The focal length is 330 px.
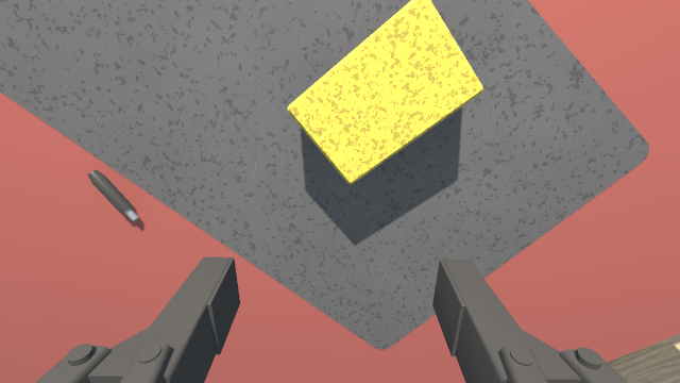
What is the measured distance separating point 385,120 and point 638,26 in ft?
0.543

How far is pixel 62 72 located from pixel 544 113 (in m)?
0.334

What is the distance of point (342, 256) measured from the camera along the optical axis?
0.280 m

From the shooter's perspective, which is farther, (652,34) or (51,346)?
(51,346)

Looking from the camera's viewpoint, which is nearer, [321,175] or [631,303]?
[321,175]

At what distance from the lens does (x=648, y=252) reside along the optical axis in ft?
0.863

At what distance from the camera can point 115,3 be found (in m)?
0.210

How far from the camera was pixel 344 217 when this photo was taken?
26.4cm

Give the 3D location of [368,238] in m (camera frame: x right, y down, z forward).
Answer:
(0.023, 0.039, 0.271)

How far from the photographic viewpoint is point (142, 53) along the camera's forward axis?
22.1 centimetres

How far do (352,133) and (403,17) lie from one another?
66 mm

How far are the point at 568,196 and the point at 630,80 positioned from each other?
0.276 ft

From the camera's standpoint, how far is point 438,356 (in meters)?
0.323

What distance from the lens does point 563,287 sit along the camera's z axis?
0.923 ft

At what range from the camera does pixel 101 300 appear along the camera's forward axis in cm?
31.7

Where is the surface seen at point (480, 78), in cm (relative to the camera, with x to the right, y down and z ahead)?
(9.2, -7.4, 21.6)

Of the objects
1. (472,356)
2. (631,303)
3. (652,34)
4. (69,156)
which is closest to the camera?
(472,356)
